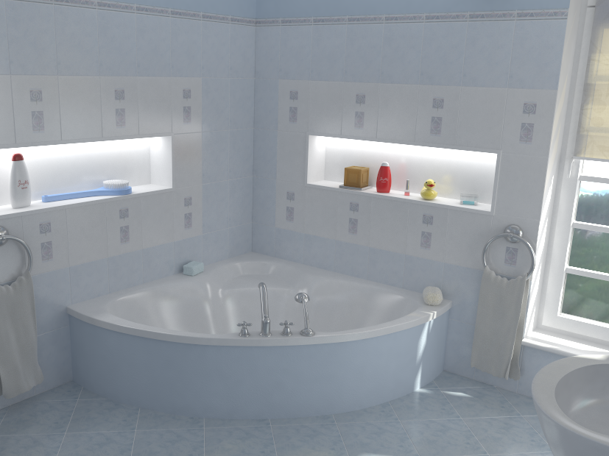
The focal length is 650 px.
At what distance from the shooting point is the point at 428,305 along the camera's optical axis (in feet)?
12.3

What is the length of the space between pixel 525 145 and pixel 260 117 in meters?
1.80

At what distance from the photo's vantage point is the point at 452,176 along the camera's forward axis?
393cm

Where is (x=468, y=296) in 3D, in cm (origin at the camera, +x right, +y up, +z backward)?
(94, -39, -378)

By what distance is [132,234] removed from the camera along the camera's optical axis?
3.80 metres

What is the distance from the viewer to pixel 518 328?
11.8 ft

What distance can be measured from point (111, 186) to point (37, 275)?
2.19ft

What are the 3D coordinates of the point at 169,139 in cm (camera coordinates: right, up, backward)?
(-82, 54, -394)

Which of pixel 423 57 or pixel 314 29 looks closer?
pixel 423 57

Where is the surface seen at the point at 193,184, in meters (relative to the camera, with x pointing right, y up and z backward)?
(-0.71, 0.27, -4.14)

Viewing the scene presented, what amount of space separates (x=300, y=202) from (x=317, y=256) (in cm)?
38

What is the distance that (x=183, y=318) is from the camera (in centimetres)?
396

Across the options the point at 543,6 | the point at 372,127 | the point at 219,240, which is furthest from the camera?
the point at 219,240

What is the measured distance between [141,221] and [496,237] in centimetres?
203

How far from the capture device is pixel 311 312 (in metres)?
4.13

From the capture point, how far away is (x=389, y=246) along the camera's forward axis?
4039mm

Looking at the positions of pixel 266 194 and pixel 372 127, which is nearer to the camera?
pixel 372 127

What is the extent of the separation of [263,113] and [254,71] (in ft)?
0.94

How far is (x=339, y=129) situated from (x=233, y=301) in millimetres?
1276

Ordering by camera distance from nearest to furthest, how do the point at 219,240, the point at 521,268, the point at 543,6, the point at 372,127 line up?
1. the point at 543,6
2. the point at 521,268
3. the point at 372,127
4. the point at 219,240

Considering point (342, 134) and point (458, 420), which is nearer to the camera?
point (458, 420)

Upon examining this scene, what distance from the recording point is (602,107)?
337cm

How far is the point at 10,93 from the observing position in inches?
121
